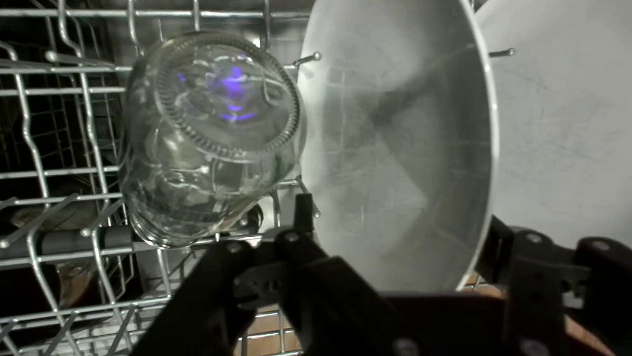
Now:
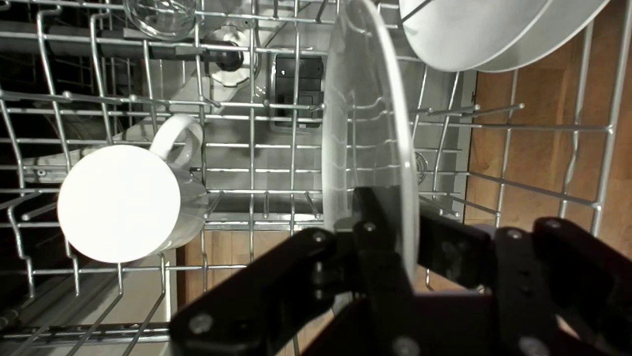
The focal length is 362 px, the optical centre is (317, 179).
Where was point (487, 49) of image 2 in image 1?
hidden
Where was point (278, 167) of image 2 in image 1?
hidden
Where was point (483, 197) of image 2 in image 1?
hidden
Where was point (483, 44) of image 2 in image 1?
hidden
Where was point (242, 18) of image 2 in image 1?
hidden
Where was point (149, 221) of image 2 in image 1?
out of view
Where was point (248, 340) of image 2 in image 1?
on the gripper
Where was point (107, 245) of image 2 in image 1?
out of view
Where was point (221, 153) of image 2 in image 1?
hidden
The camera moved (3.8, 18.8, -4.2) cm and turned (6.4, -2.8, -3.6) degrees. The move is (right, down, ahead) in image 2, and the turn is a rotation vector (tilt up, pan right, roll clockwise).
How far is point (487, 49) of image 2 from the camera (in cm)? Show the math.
Same point in image 1: hidden, so can't triangulate
Depth by eye ~ 25.8 cm
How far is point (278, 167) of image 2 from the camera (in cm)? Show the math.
Same point in image 1: hidden, so can't triangulate
Depth by eye ~ 37.2 cm
